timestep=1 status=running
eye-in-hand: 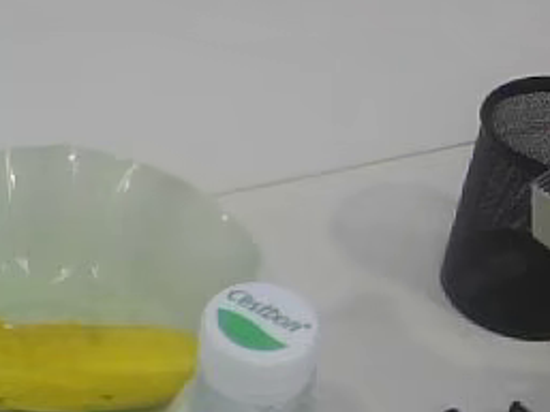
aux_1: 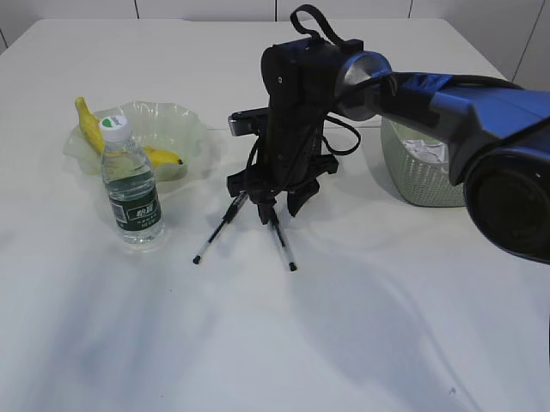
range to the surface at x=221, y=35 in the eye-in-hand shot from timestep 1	771 mm
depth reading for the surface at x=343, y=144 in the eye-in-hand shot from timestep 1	674 mm
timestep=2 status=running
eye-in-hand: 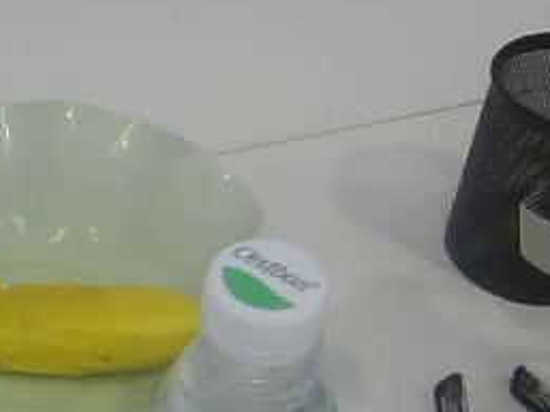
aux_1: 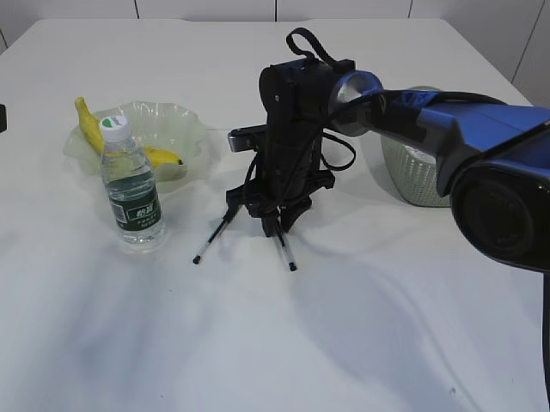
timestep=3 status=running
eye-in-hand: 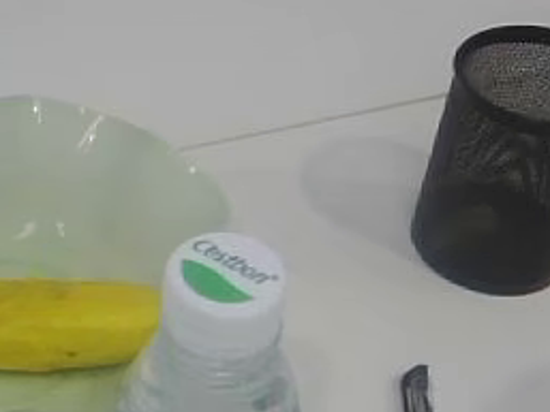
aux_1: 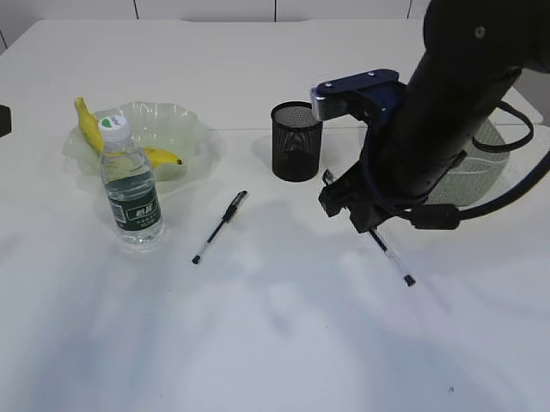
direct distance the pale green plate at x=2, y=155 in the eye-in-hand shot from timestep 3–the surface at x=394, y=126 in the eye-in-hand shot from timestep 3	242 mm
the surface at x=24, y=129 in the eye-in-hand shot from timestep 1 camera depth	655 mm
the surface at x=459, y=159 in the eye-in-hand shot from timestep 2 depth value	627 mm
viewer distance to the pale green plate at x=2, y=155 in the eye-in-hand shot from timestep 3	522 mm
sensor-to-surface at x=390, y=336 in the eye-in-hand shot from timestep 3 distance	509 mm
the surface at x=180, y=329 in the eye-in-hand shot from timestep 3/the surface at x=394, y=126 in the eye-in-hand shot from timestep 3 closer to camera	The surface at x=180, y=329 in the eye-in-hand shot from timestep 3
